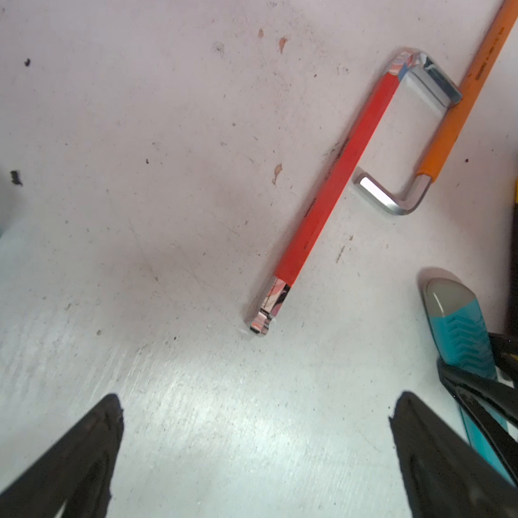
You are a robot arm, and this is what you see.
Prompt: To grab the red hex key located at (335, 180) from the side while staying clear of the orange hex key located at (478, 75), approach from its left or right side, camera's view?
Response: left

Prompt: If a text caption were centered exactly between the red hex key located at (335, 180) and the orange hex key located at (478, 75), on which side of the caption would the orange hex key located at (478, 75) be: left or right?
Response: right

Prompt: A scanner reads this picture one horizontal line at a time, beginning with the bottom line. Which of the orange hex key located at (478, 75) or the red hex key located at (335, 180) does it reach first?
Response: the red hex key

